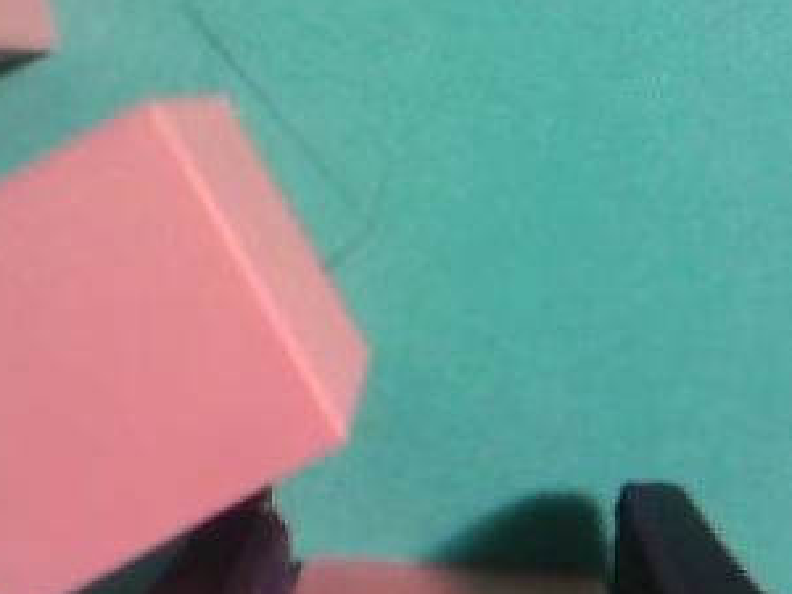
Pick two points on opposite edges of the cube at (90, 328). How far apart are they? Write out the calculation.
Physical size ≈ 2.9 cm
Edges: (8, 180), (198, 521)
Size in pixels = sqrt((198 - 8)^2 + (521 - 180)^2) = 390 px
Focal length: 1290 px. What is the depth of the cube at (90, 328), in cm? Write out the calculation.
Distance = focal length * physical size / size in pixels = 1290 * 2.9 / 390 = 9.6 cm
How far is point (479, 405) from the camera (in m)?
0.13
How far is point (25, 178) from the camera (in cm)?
9.6
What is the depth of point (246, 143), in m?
0.12
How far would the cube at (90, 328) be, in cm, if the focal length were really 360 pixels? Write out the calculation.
Distance = focal length * physical size / size in pixels = 360 * 2.9 / 390 = 2.7 cm
